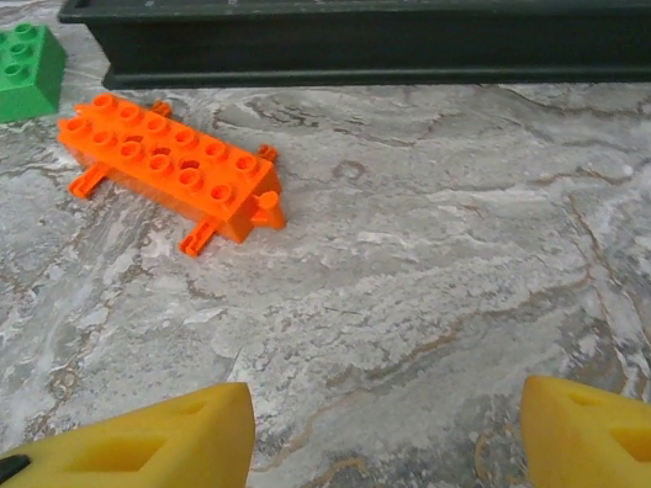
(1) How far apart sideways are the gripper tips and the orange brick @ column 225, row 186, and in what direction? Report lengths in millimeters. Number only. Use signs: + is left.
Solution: 61
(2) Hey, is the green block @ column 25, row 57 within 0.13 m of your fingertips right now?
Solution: No.
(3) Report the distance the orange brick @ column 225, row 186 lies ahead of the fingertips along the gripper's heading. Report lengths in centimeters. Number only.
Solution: 10.5
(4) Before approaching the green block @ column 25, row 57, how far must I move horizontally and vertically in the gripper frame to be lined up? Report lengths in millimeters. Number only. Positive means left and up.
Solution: (177, 45)
